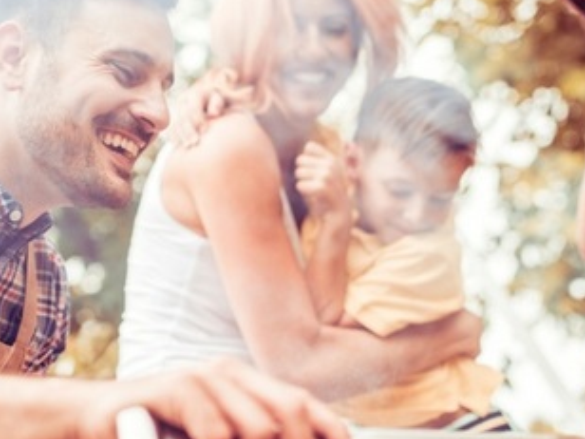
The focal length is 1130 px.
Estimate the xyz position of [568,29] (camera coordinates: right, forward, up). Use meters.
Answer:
(0.74, 3.02, 0.51)

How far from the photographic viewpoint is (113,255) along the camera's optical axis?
3.36m

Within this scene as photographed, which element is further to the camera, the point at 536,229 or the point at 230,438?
the point at 536,229

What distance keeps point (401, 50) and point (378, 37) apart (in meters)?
0.12

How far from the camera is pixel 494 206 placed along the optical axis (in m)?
3.27

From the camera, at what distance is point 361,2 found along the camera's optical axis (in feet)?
6.21

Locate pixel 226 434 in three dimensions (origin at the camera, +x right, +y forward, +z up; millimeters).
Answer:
(-39, 676, -127)

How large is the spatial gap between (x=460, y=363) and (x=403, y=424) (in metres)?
0.13

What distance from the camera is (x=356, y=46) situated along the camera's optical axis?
189 centimetres

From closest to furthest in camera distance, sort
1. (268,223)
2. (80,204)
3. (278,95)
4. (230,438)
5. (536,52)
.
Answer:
(230,438) < (80,204) < (268,223) < (278,95) < (536,52)

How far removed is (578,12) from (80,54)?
3.20 feet

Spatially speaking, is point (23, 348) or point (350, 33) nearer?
point (23, 348)

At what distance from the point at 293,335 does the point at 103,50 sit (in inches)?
18.2

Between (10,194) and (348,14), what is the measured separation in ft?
2.77

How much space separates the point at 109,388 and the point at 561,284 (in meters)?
2.69

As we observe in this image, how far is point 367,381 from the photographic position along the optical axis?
1634mm

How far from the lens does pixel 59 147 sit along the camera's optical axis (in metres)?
1.24

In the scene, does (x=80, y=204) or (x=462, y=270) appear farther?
(x=462, y=270)

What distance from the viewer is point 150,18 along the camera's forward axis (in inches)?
52.3

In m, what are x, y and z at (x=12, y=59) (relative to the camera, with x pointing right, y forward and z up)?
(-0.32, 1.30, 0.18)

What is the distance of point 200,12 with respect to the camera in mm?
3251

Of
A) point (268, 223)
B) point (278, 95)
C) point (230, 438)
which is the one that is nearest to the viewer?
point (230, 438)

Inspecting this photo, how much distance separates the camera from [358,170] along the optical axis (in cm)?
186
